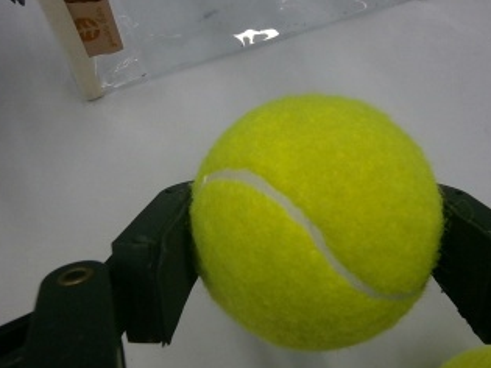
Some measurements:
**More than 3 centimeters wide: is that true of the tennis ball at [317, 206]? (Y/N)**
Y.

